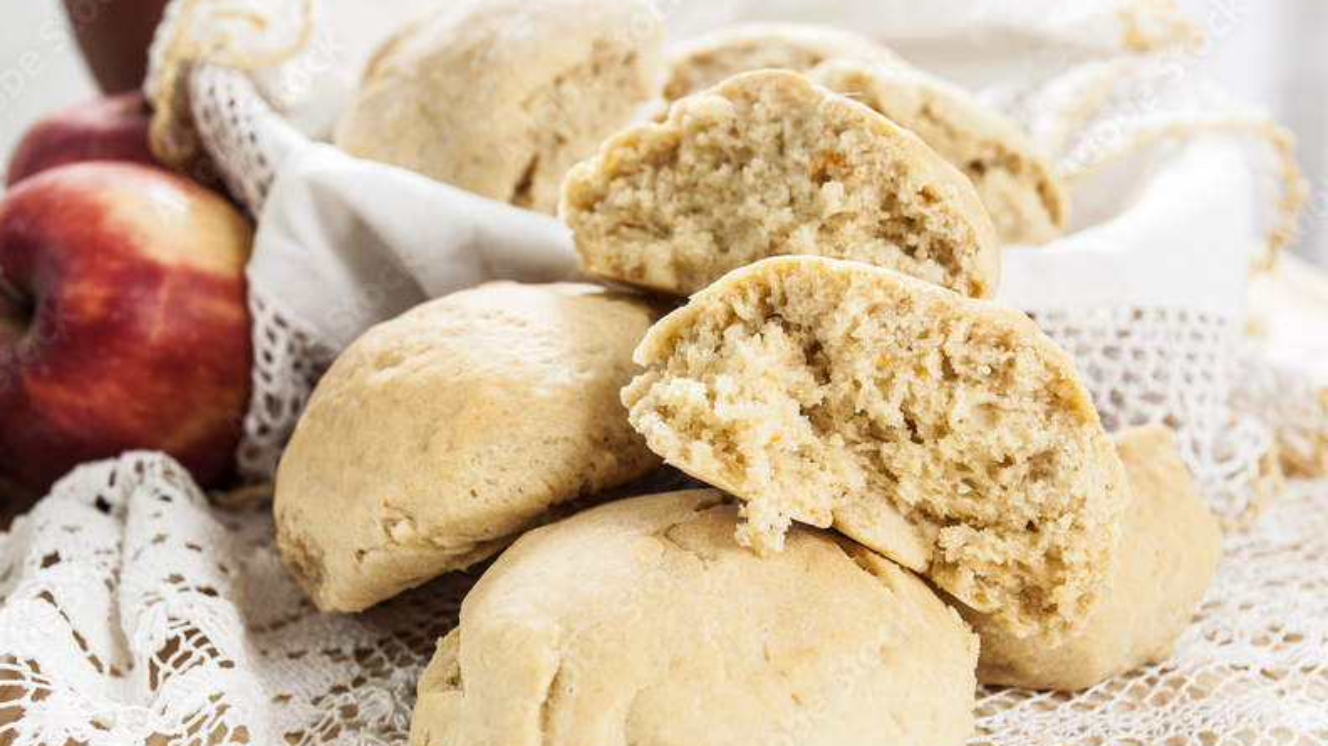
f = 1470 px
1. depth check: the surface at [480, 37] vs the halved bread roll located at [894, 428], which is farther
The surface at [480, 37].
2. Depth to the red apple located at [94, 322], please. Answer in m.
Approx. 0.331 m.
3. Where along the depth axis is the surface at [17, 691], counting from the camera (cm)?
Approx. 25.9 cm.
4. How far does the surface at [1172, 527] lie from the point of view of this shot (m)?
Approx. 0.281 m.
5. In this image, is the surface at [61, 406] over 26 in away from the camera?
No.
